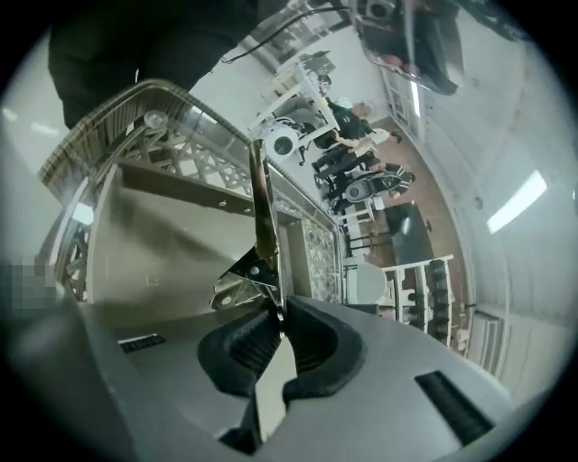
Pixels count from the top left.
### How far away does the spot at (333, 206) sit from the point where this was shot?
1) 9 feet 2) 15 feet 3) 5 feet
1

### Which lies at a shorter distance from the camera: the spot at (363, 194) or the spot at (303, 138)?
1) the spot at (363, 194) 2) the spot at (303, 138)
2

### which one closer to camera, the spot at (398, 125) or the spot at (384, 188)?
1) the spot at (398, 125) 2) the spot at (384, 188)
2

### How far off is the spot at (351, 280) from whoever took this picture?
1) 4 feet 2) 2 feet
1

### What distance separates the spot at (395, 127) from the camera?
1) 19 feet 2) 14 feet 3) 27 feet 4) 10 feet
4

